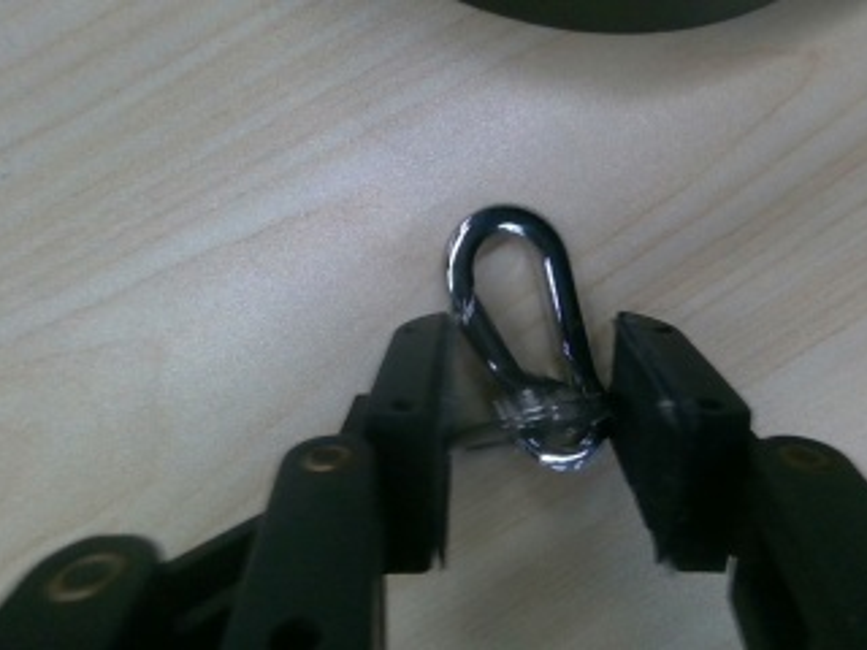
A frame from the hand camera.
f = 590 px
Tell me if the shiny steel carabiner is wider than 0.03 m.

No.

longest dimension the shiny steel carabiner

0.050 m.

